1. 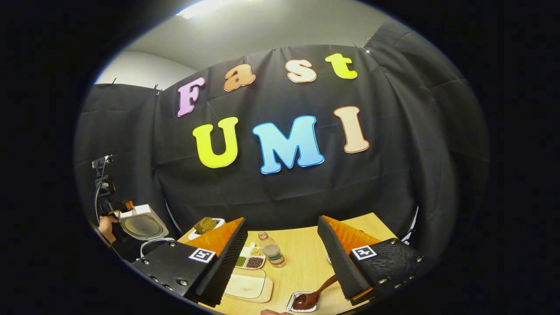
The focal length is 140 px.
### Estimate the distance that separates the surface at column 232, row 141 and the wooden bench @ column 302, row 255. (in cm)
72.3 cm

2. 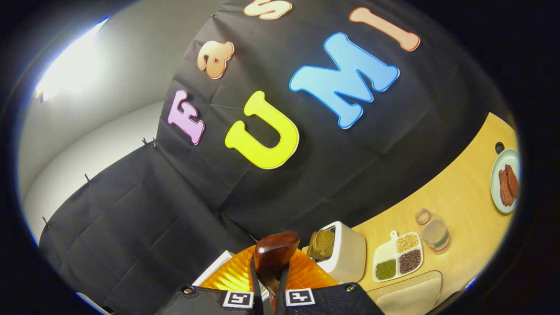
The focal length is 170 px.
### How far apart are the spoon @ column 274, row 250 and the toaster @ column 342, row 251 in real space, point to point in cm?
40.7 cm

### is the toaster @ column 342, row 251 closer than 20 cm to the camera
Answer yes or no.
No

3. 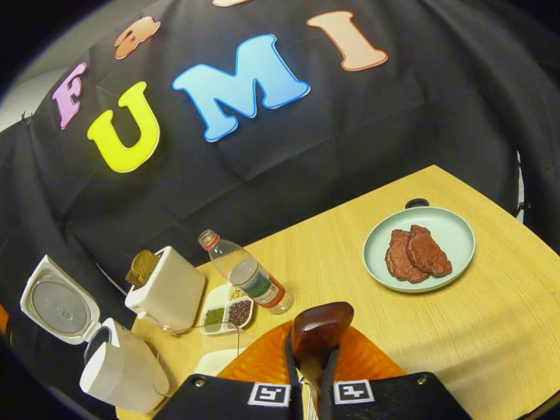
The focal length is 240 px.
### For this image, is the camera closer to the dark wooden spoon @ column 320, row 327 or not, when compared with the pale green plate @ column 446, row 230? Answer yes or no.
Yes

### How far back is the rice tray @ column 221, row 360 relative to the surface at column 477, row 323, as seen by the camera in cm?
16.9 cm

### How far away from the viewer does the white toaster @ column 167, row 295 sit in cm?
46.8 cm

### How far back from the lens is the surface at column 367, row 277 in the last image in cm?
35.6 cm

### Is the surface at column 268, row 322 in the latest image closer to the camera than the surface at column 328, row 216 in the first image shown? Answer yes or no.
Yes

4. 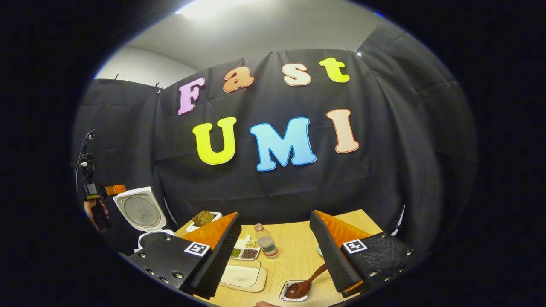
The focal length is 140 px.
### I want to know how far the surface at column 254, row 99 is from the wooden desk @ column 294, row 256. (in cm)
95.2 cm

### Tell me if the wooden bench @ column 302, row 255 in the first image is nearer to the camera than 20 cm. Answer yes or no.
No

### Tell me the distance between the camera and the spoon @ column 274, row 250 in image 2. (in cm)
8.5 cm

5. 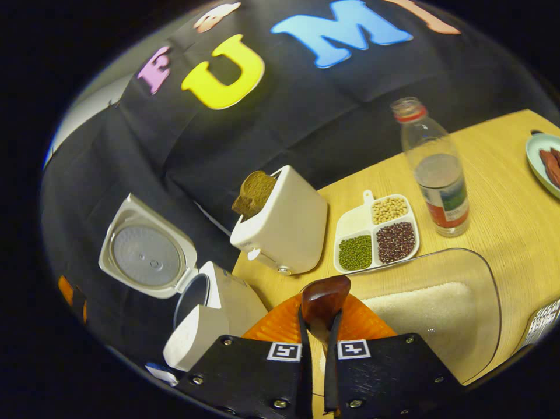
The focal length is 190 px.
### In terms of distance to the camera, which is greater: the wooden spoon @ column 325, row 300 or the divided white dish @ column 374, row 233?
The divided white dish

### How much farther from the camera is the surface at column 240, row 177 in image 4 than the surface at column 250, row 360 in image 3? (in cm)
70.4 cm

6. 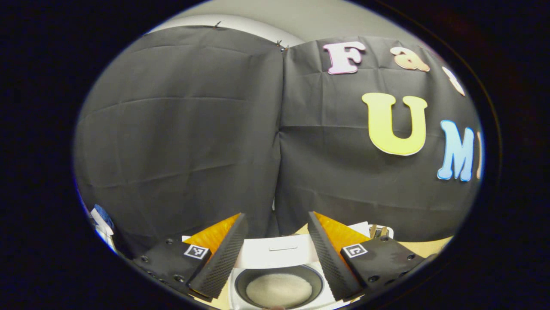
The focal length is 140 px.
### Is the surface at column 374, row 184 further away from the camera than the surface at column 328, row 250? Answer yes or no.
Yes

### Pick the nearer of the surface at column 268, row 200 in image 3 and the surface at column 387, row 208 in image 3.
The surface at column 387, row 208 in image 3

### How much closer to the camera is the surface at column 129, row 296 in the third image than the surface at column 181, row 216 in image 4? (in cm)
34.6 cm

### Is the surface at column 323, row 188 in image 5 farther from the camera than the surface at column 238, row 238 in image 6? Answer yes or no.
Yes

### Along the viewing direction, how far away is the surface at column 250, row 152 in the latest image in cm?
64.9 cm

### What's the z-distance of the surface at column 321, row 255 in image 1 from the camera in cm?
40.9 cm

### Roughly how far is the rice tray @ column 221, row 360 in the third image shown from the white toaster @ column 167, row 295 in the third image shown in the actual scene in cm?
21.8 cm

